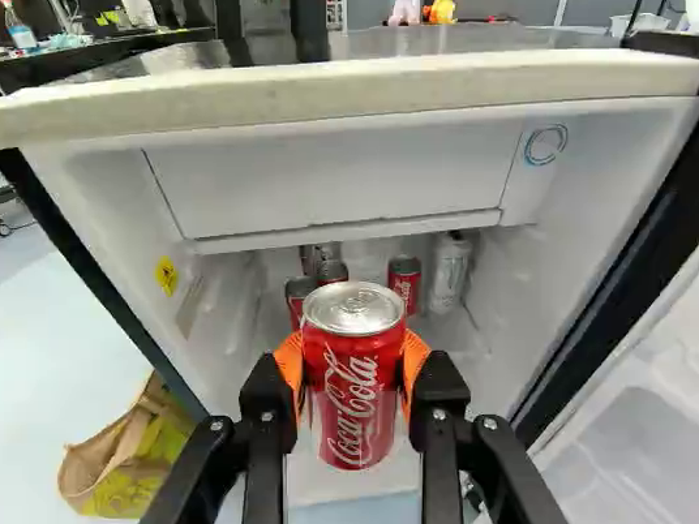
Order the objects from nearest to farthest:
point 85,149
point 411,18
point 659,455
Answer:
1. point 85,149
2. point 659,455
3. point 411,18

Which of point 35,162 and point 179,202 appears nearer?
point 35,162

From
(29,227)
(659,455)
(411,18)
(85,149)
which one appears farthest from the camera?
(411,18)

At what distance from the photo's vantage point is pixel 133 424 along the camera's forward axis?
0.557m

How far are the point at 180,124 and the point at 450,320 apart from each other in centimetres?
53.3

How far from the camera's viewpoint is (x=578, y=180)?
0.291 meters

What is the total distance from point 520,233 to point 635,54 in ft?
0.682

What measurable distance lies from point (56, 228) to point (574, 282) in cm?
44.6

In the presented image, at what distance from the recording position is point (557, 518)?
8.2 cm

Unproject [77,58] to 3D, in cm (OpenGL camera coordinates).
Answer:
(-117.2, 87.8, -137.5)

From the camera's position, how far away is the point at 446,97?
18.9cm

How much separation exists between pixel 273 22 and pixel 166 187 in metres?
0.533

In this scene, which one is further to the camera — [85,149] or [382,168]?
[382,168]

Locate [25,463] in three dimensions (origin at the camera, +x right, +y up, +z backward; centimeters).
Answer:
(-84.8, -52.3, -73.1)

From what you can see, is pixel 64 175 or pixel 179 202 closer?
pixel 64 175

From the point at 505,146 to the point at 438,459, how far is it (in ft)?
0.934

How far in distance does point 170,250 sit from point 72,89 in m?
0.151

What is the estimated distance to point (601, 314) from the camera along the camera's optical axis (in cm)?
29.0

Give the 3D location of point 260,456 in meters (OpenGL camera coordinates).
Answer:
(-0.032, -0.069, -0.103)

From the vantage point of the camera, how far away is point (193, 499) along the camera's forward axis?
9.0cm

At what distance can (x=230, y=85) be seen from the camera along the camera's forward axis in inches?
6.94

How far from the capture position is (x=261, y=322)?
582mm

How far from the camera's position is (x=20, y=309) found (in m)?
1.201
